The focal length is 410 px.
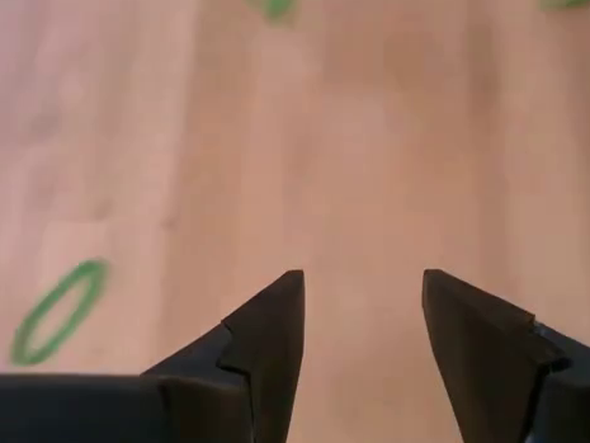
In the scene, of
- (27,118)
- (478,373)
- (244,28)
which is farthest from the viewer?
(27,118)

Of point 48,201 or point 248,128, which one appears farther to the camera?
point 48,201

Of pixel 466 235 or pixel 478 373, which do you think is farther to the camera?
pixel 466 235

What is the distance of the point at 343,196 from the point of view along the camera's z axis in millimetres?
237

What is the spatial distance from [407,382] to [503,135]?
14.1 centimetres

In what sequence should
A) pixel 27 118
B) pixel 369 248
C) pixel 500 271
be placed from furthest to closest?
pixel 27 118
pixel 369 248
pixel 500 271

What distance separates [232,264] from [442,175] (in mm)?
130

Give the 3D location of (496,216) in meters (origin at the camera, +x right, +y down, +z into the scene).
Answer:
(0.105, -0.003, 0.207)

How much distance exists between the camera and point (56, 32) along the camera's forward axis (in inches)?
14.09

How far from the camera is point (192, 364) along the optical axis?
6.1cm

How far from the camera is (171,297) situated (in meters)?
0.25

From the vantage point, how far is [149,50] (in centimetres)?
31.9

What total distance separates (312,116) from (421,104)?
0.07 m

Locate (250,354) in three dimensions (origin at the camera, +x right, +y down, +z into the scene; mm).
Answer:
(-7, 21, 64)

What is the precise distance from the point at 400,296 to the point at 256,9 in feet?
0.74

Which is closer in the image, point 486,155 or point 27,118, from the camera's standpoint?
point 486,155

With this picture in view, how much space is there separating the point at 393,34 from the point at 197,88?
0.14m

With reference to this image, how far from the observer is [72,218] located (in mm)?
293

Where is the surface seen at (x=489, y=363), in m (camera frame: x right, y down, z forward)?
(0.034, 0.025, 0.070)

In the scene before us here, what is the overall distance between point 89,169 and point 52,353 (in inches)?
4.91

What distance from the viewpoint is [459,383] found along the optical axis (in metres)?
0.08

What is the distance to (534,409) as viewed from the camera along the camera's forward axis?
2.27 inches

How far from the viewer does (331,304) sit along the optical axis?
22.1 cm
